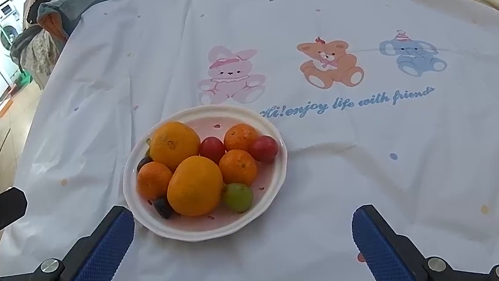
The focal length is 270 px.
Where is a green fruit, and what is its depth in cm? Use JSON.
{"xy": [237, 197], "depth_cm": 27.1}
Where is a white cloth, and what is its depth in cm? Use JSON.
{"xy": [465, 205], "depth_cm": 21.6}
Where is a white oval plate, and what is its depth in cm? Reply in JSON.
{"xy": [210, 119], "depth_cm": 38.1}
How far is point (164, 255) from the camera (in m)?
0.26
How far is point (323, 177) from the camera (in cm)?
29.0
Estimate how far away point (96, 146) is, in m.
0.36
